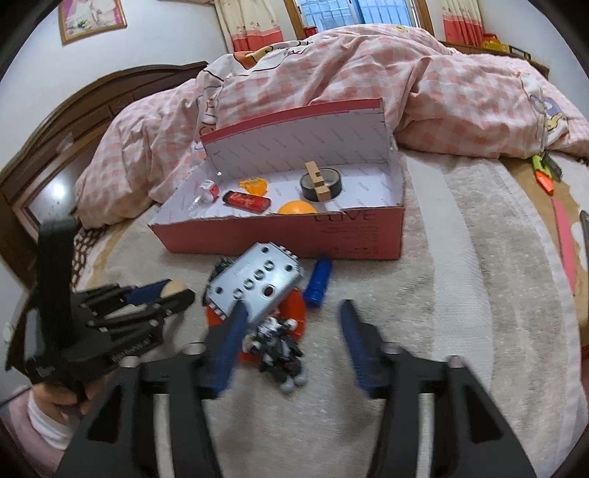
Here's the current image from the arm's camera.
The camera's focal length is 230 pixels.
Input: does pixel (166, 313) sit closer to the lens than pixel (347, 412) does
True or false?
Output: false
Input: How much distance separates the camera from pixel (174, 81)? Round it.
Output: approx. 1.19 m
Input: Pixel (401, 271) further away than pixel (217, 338)? True or false?
Output: true
Input: Between pixel (174, 81) and pixel (390, 299), what's the distance? Round it.
Output: approx. 1.93 m
